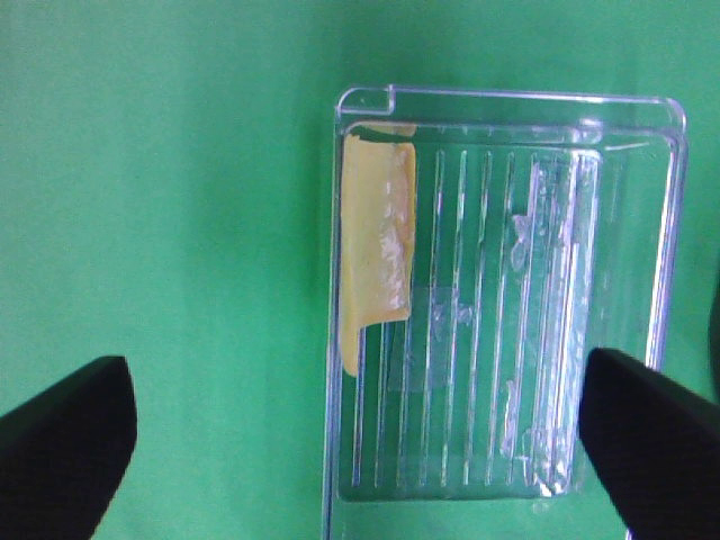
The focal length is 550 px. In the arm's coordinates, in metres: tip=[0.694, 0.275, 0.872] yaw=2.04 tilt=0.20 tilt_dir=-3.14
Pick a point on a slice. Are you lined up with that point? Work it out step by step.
Slice: at (378, 169)
Spot straight below the gripper: (327, 270)
Offset right in the picture ~ 0.023 m
Offset up in the picture ~ 0.042 m
Picture right, in the arm's axes = (cos(yaw), sin(yaw)) = (cos(2.04), sin(2.04)) = (-0.452, 0.892)
Picture up, in the arm's axes = (-sin(yaw), cos(yaw)) = (-0.892, -0.452)
Move = offset right * picture right + offset up * picture up = 0.023 * (-0.452, 0.892) + 0.042 * (-0.892, -0.452) = (-0.048, 0.002) m
New position = tip + move = (0.694, 0.275) + (-0.048, 0.002) = (0.646, 0.277) m
Distance to move = sqrt((-0.048)**2 + 0.002**2) = 0.048 m
Lined up (within 0.02 m)? 0.048 >= 0.02, so no
